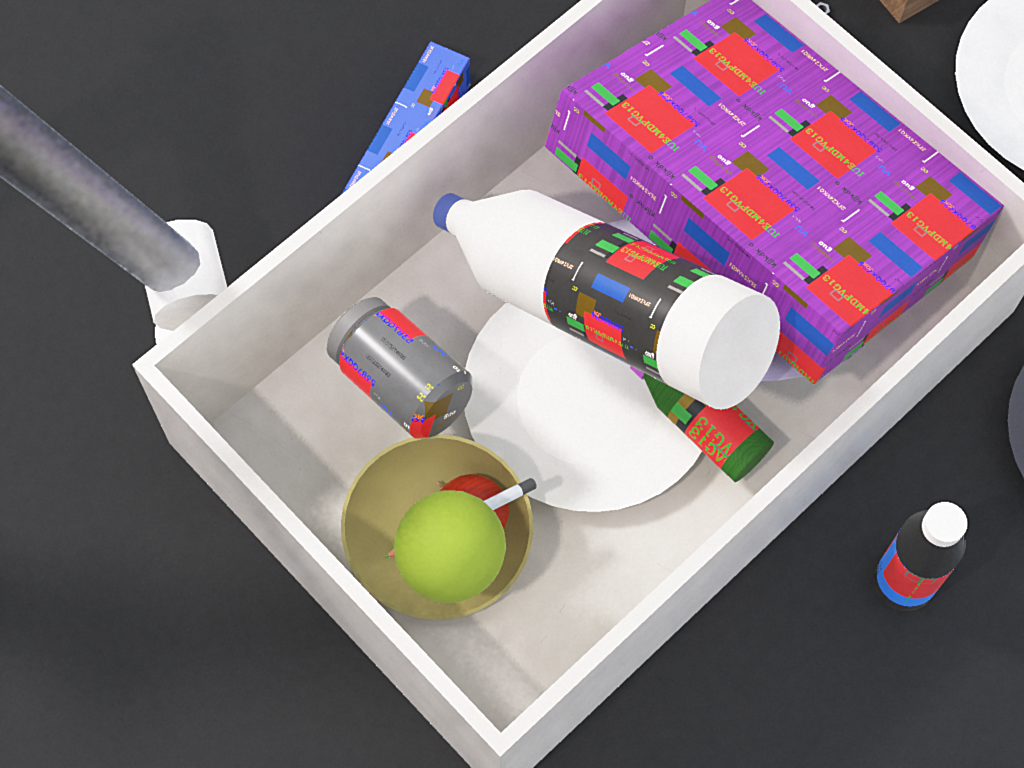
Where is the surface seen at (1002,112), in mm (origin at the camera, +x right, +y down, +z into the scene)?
(434, -240, 1684)

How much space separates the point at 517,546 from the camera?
150.6 centimetres

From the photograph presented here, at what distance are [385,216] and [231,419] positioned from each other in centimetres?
21.5

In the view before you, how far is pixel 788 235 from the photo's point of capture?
1.43m

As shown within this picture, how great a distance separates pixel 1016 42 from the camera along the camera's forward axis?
1.71 m

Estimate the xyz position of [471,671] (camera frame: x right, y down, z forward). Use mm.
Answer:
(-32, 227, 1499)

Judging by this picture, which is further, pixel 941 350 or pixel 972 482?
pixel 972 482

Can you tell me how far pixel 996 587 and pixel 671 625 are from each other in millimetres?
275

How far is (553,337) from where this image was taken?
1602mm

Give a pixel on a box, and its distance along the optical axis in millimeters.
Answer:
[772,176], 1465 millimeters

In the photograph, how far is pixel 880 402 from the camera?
142.3cm

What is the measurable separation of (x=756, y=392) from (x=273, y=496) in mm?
439

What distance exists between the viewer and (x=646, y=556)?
1.53 meters

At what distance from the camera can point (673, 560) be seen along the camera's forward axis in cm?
153.4

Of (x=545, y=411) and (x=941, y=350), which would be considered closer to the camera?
(x=941, y=350)

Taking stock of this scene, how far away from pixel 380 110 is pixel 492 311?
221mm

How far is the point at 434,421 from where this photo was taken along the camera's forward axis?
1.45m
